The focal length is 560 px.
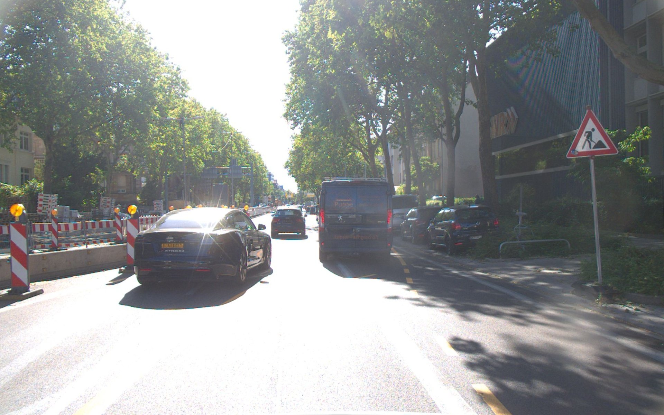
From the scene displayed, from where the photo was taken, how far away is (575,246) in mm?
15296

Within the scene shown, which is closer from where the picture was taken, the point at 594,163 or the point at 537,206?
the point at 594,163

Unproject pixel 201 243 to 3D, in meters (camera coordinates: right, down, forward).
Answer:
(-2.35, 0.64, 9.62)

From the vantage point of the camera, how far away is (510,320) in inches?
300

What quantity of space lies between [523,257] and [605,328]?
7932 millimetres

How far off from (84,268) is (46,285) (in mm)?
1973

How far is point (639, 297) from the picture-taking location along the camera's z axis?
8.56 m

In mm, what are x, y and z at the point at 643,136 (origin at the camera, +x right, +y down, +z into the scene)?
(12349, -2588, 22510)

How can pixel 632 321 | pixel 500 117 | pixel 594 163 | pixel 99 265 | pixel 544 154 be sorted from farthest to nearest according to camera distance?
pixel 500 117, pixel 594 163, pixel 544 154, pixel 99 265, pixel 632 321

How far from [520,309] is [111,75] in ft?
126

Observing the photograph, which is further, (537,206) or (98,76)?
(98,76)

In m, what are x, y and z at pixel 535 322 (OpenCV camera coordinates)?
(2.63, 1.50, 7.42)

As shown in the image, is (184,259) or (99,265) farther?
(99,265)

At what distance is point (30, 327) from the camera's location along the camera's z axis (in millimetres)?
7137

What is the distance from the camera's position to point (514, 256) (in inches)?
591

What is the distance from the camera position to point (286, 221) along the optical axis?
88.0ft

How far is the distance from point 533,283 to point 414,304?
342 cm

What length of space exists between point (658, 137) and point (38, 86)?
31767 millimetres

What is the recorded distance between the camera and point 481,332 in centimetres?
683

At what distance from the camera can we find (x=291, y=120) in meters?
51.4

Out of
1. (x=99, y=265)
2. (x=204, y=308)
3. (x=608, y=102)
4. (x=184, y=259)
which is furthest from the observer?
(x=608, y=102)

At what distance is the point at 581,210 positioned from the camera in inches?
925

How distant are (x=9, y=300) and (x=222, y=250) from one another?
3414 mm
